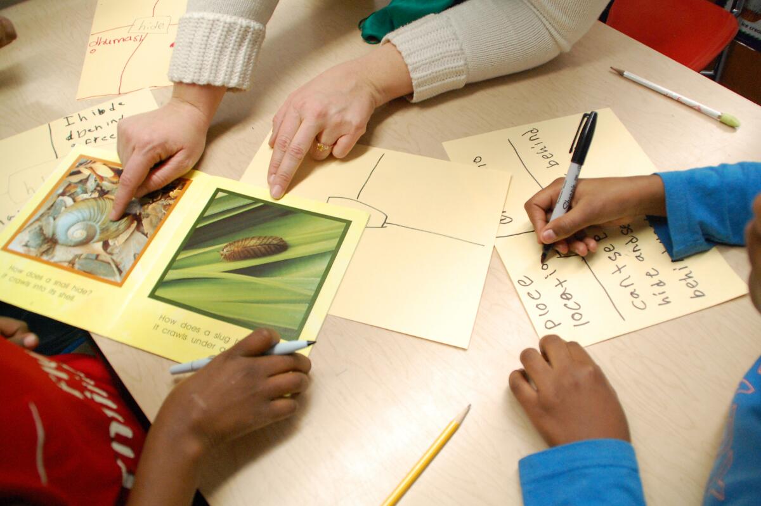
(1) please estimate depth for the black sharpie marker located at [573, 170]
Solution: 48 centimeters
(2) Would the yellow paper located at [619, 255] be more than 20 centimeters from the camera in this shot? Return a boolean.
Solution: true
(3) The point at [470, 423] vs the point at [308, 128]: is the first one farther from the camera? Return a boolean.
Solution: false
